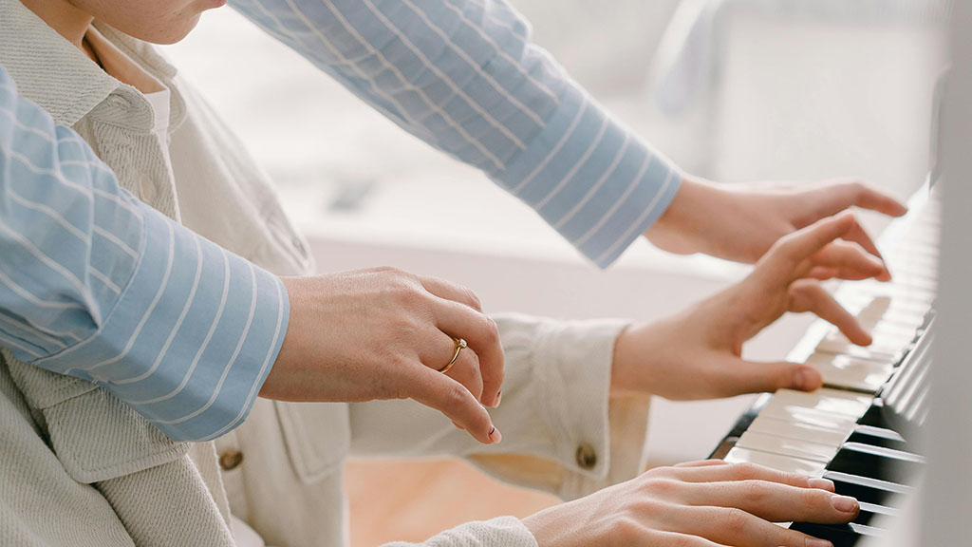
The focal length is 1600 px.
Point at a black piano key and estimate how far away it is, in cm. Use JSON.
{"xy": [873, 466], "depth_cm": 88.4}
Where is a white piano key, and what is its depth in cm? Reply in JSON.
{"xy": [802, 430], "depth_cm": 93.8}
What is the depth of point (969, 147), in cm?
53.5
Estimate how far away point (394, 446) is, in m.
1.162
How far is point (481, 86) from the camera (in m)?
1.093
